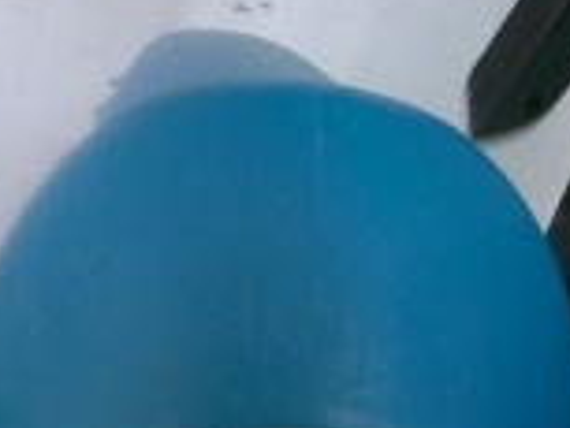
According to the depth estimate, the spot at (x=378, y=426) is 0.07 metres from the camera.
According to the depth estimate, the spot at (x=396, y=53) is 0.37 metres from the camera.
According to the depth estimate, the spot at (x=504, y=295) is 0.08 metres from the camera.
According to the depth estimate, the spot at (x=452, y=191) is 0.08 metres from the camera.
